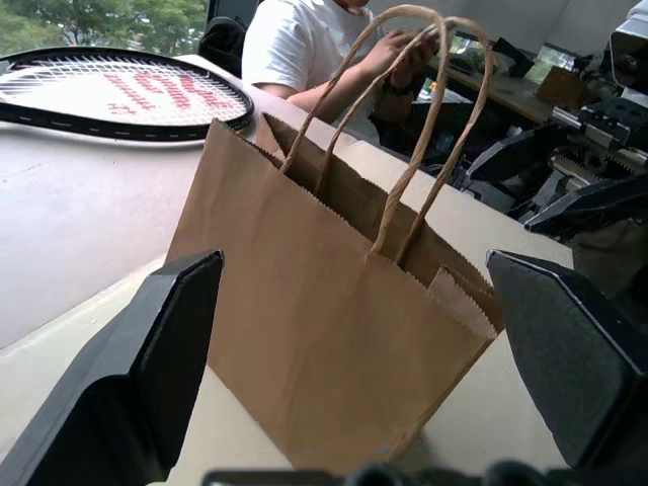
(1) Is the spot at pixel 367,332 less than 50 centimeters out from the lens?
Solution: yep
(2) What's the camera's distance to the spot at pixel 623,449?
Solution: 6.3 centimeters
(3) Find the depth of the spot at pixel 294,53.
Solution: 81.5 centimeters
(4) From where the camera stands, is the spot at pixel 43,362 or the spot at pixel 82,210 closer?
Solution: the spot at pixel 43,362
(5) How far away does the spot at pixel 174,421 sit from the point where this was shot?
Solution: 7.3 centimeters
